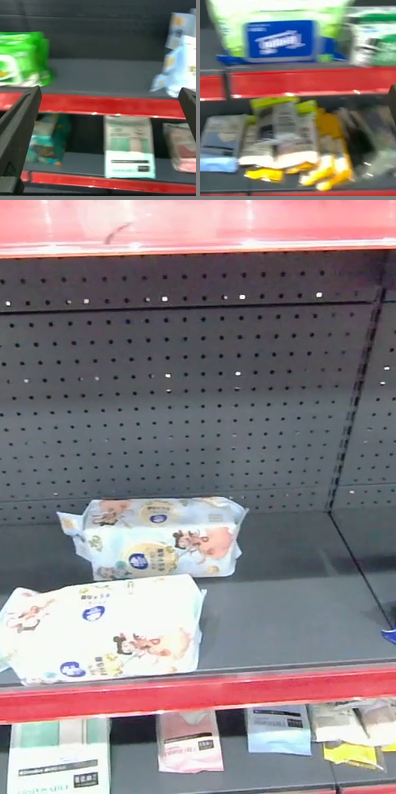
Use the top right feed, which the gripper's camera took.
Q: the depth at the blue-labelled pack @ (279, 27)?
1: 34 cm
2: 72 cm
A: 1
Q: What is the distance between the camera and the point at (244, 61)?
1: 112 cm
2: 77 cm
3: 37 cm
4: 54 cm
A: 3
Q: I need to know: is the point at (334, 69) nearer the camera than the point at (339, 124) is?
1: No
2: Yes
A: 2
